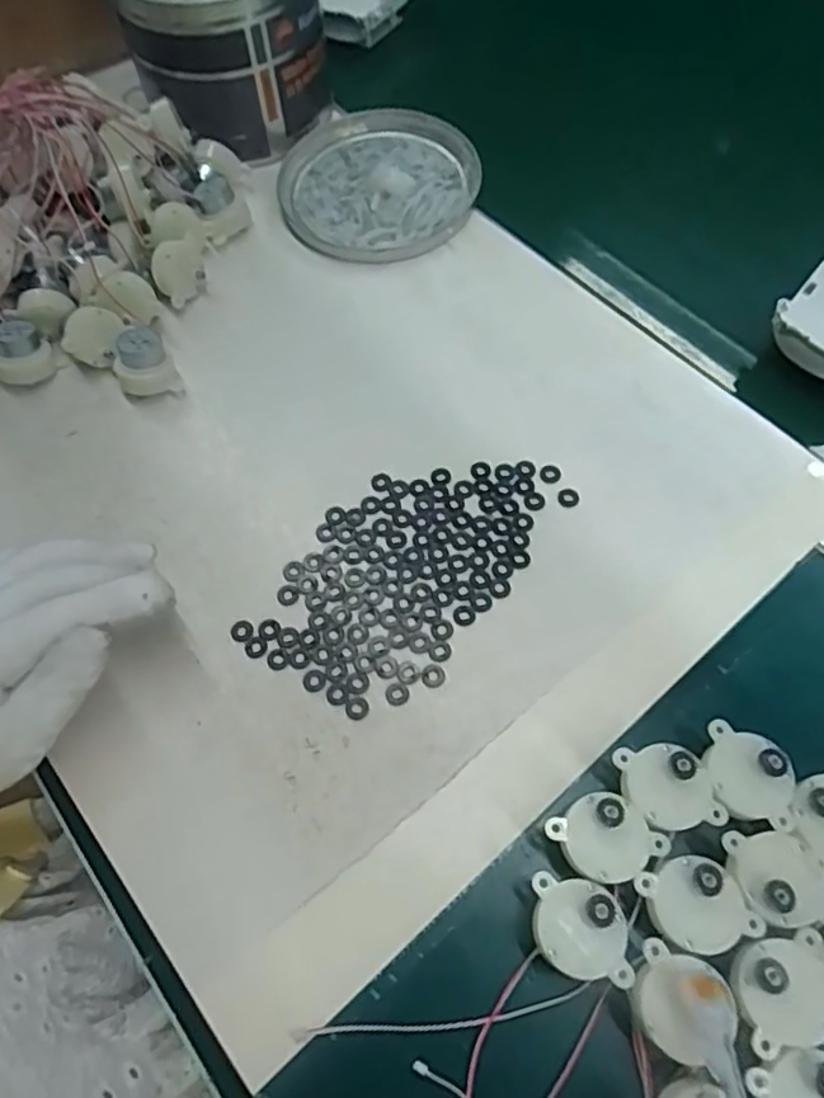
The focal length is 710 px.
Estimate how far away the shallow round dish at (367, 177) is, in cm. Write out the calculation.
Edge pixels: (276, 185), (481, 185)
Physical size ≈ 13.8 cm
Size in pixels = 481 - 276 = 205 px
Depth = focal length × physical size / size in pixels = 710 × 13.8 / 205 = 47.8 cm
